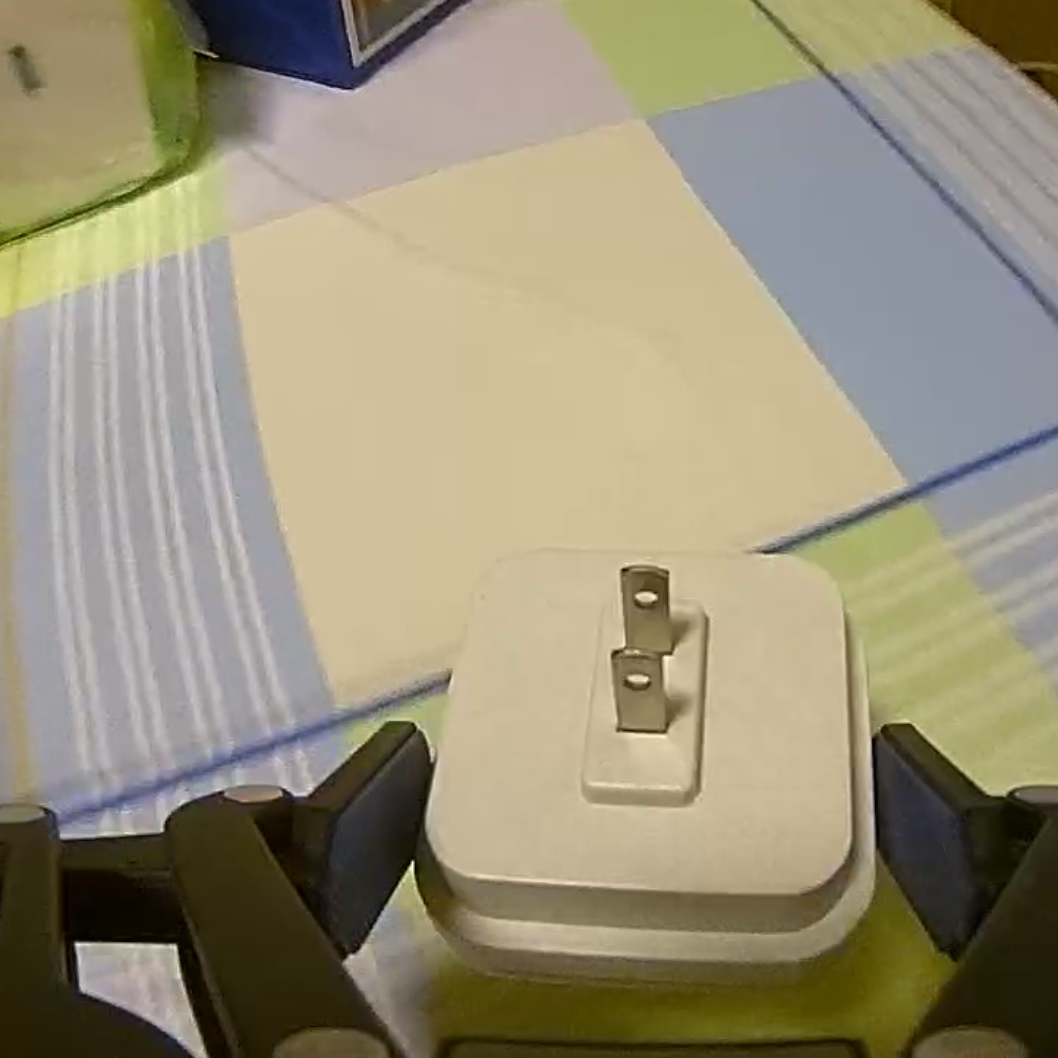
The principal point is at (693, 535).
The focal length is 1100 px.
Report the vector from the camera to the white plug adapter as three numbers in m, with axes x forward, y left, z up.
=> (0.132, 0.000, -0.035)
